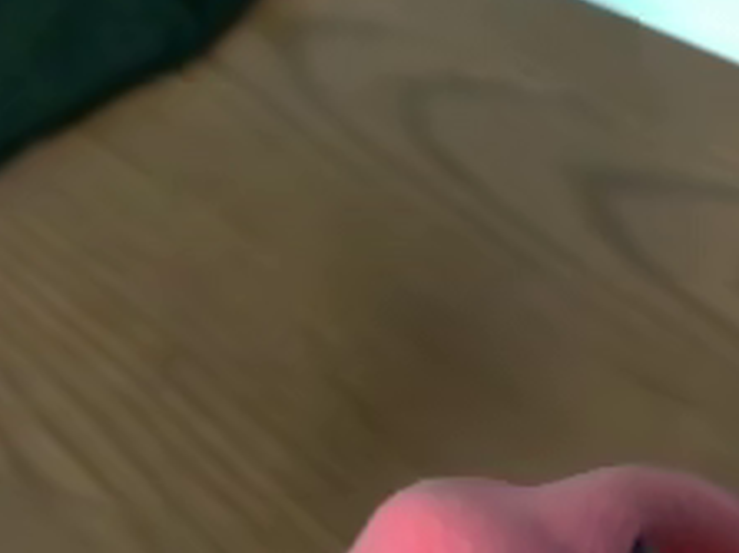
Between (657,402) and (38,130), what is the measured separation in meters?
0.343

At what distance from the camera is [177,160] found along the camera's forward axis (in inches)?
22.01

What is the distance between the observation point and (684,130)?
1.654ft

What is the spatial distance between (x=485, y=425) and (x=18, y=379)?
0.208 metres

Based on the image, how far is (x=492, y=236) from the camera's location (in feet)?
1.621

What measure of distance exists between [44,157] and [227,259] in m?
0.124

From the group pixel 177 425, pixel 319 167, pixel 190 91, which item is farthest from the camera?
pixel 190 91

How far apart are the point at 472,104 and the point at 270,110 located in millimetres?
104

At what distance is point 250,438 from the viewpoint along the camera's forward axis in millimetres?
466

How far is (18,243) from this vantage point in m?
0.551

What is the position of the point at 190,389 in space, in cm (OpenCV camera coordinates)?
(-7.3, 4.8, 48.5)

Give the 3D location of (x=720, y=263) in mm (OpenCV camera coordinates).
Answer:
(156, -6, 461)

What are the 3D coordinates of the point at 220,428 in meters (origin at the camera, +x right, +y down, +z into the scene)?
(-0.059, 0.063, 0.471)

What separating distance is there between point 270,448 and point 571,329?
135 millimetres

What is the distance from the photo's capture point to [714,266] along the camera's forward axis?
46.1 centimetres

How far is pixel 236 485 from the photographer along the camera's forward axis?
45.6 centimetres

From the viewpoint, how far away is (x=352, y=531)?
433mm

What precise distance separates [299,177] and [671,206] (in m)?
0.180

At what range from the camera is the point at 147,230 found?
21.19 inches

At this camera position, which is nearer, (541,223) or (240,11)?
(541,223)

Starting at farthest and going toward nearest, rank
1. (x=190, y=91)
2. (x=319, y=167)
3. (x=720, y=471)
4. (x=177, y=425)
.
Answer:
(x=190, y=91) > (x=319, y=167) > (x=177, y=425) > (x=720, y=471)

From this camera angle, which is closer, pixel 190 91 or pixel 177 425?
pixel 177 425

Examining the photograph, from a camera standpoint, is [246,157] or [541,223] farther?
[246,157]
